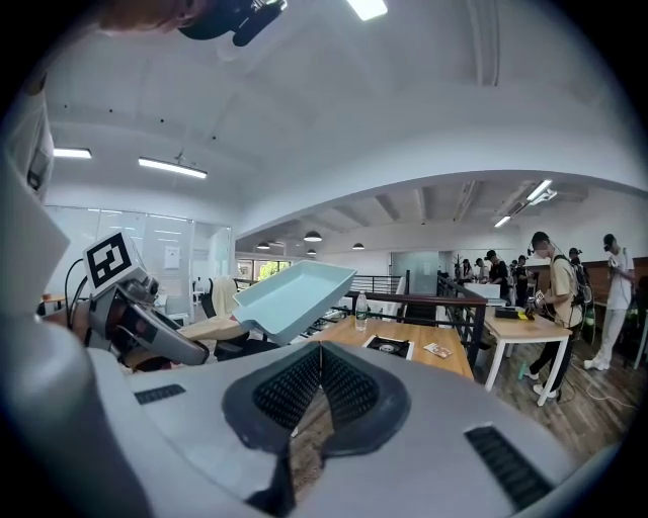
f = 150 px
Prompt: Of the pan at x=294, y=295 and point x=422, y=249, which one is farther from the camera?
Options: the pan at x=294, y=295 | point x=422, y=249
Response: point x=422, y=249

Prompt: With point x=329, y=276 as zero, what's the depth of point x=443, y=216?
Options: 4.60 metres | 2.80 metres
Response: 4.60 metres

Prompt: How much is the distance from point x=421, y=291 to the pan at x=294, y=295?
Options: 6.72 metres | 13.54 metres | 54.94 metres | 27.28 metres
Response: 6.72 metres

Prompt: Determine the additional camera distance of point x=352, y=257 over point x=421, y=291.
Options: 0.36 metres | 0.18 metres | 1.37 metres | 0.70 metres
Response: 1.37 metres

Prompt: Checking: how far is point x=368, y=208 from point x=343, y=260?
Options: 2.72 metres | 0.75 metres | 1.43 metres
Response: 2.72 metres

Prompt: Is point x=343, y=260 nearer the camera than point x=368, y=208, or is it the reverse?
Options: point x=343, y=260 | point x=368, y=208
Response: point x=368, y=208

